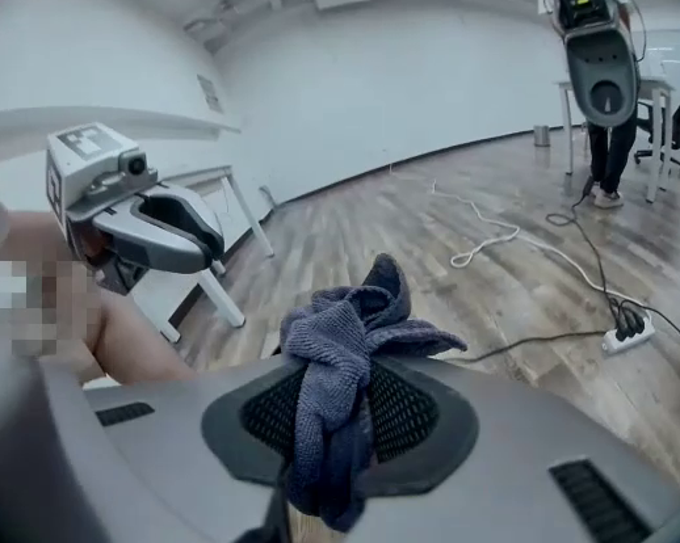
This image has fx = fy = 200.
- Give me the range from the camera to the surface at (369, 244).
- It's 46.5 in away.
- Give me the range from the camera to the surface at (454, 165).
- It's 78.9 in away.
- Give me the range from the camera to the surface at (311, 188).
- It's 128.4 in away.
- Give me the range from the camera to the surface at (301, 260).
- It's 52.8 in away.
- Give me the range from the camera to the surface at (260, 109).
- It's 97.8 in away.
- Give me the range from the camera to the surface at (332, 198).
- It's 99.9 in away.
